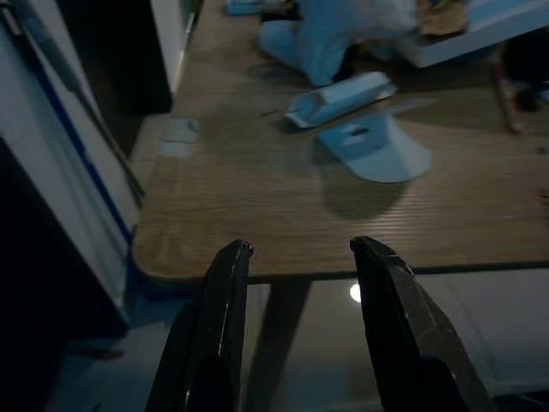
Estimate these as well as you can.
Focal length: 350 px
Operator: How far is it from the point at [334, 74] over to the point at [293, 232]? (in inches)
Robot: 8.3 in
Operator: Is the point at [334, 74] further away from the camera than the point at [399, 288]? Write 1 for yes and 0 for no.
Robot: 1
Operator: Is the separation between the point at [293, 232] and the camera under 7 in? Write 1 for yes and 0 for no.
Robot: 0
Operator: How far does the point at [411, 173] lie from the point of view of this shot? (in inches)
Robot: 11.4 in
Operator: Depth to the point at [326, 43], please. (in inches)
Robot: 14.2 in
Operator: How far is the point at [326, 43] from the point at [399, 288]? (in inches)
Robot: 13.4 in
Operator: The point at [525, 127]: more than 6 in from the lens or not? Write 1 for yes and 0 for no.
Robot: 1
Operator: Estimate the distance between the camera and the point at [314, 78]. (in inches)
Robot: 14.8 in
